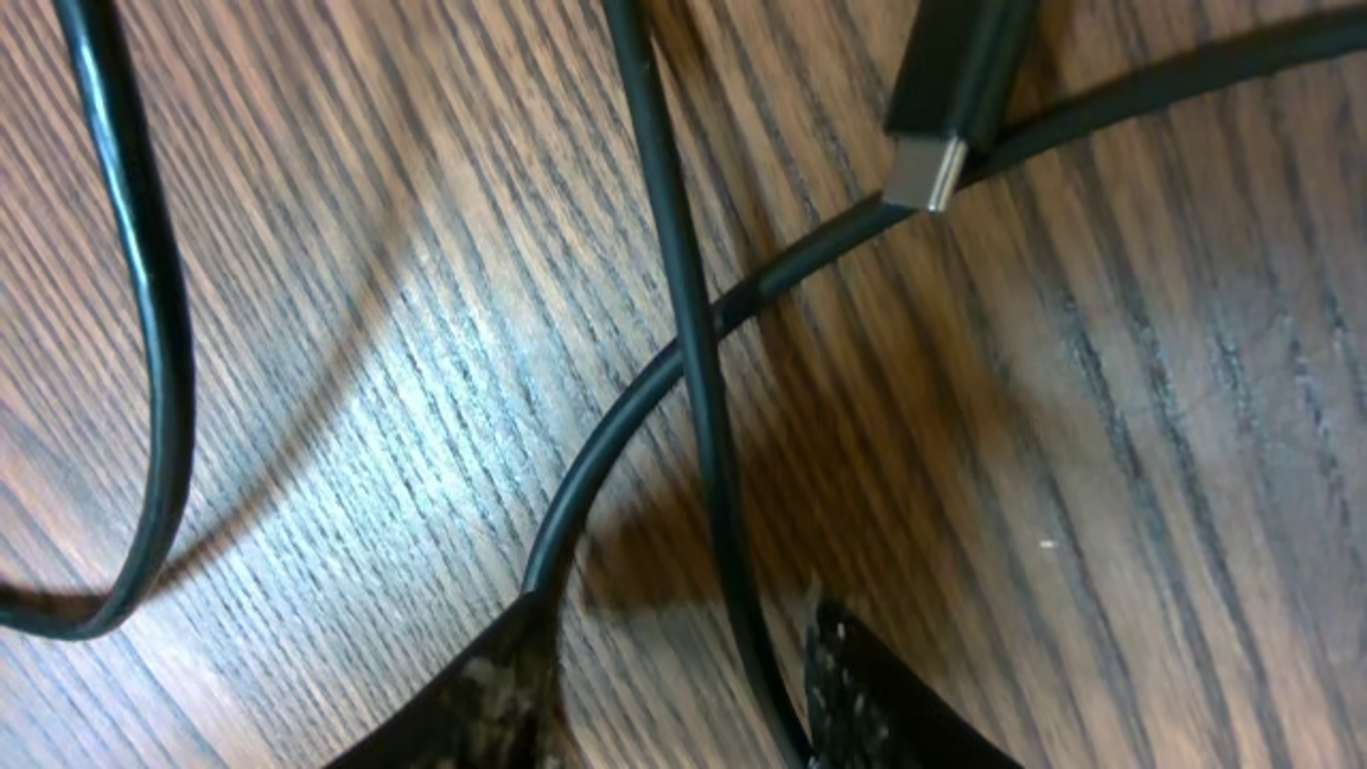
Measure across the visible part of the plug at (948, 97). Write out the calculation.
Physical span ≈ 1.1 cm
Edges: (898, 82), (1002, 114)
Span in the image = √((1002 − 898)² + (114 − 82)²) = 109 px
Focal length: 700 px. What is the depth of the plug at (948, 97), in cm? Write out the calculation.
Depth = focal length × physical span / span in the image = 700 × 1.1 / 109 = 7.1 cm
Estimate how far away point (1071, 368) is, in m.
0.081
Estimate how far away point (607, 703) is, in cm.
10.9
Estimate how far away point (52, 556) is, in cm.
12.6
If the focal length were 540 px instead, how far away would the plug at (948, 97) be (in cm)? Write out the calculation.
Depth = focal length × physical span / span in the image = 540 × 1.1 / 109 = 5.4 cm
